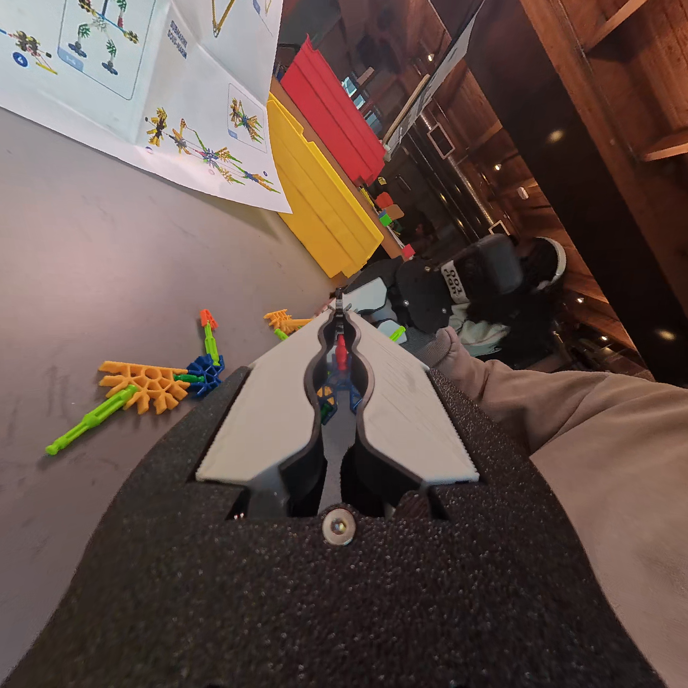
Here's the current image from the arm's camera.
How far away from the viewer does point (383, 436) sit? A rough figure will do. 0.07 meters
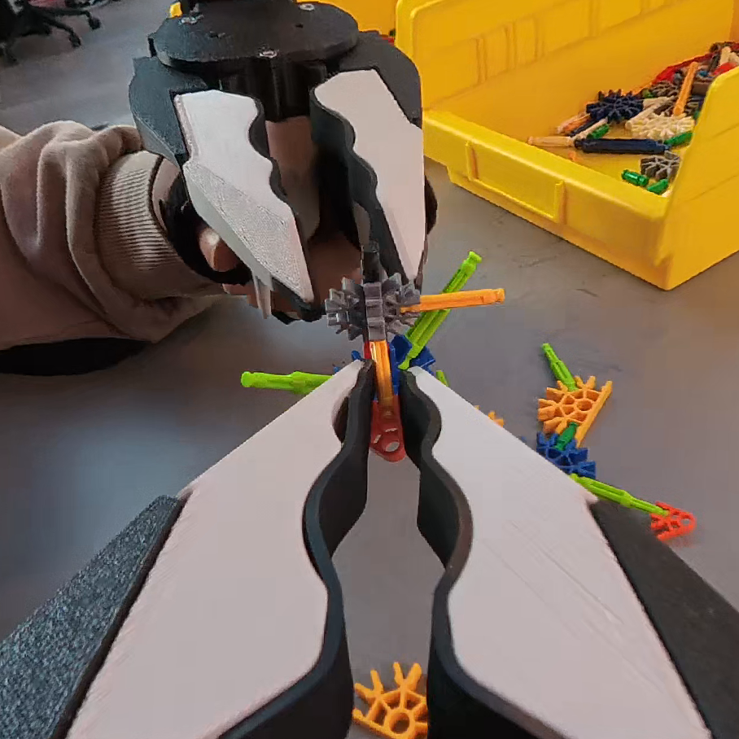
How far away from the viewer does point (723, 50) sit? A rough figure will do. 0.50 meters
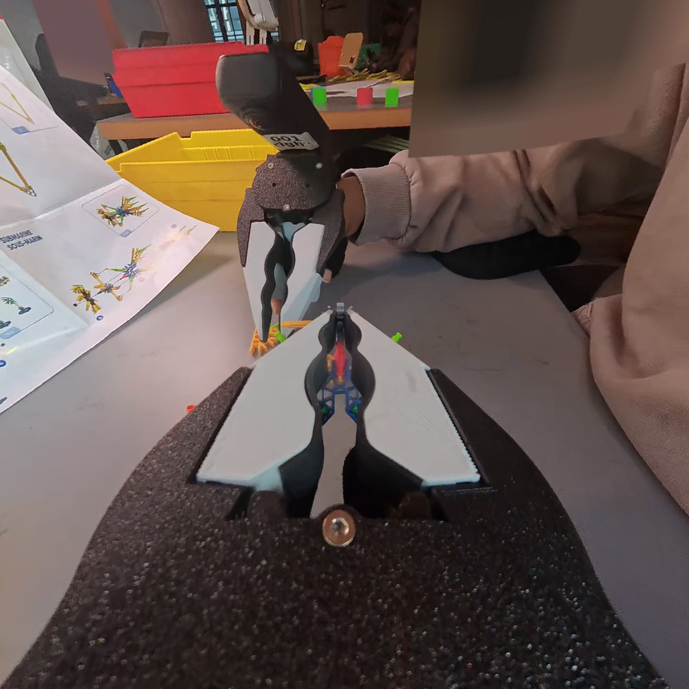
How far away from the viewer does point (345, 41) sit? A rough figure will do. 2.44 meters
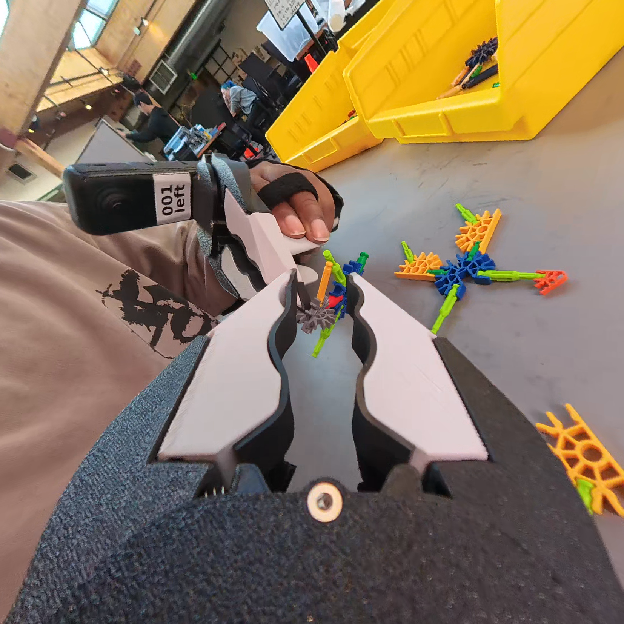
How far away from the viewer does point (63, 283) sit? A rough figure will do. 0.32 meters
